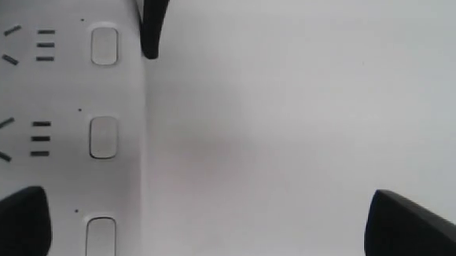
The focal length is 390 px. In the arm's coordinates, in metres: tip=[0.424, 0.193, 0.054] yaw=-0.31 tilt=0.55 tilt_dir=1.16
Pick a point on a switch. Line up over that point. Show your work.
Switch: pixel (104, 133)
Where the gripper would land: (194, 223)
Error right in the picture ≈ -0.042 m
Error up in the picture ≈ 0.038 m
Picture right, in the arm's axes = (cos(yaw), sin(yaw)) = (cos(-0.31), sin(-0.31)) = (0.952, -0.305)
Picture up, in the arm's axes = (-sin(yaw), cos(yaw)) = (0.305, 0.952)
Move = error right * picture right + error up * picture up = -0.042 * (0.952, -0.305) + 0.038 * (0.305, 0.952) = (-0.028, 0.049) m
Target = tip + move = (0.424, 0.193) + (-0.028, 0.049) = (0.396, 0.242) m
Length of the move = sqrt((-0.028)^2 + 0.049^2) = 0.056 m
Lined up to begin with (within 0.02 m)? 0.056 >= 0.02, so no
